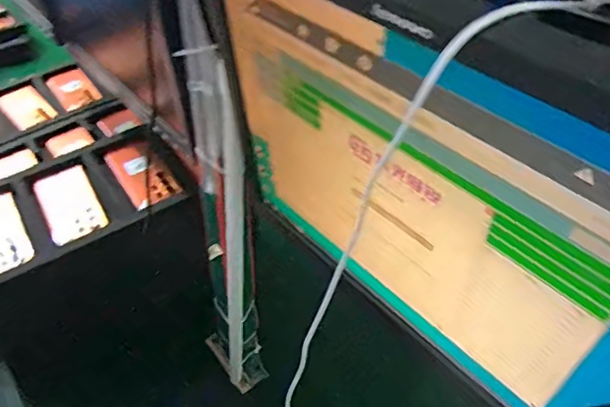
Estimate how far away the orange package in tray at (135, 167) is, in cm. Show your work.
Edge pixels: (123, 146), (160, 201)
True span ≈ 11.5 cm
Apparent span = √((160 - 123)² + (201 - 146)²) = 66 px
Focal length ≈ 520 px
Depth = focal length × true span / apparent span = 520 × 11.5 / 66 = 90.6 cm
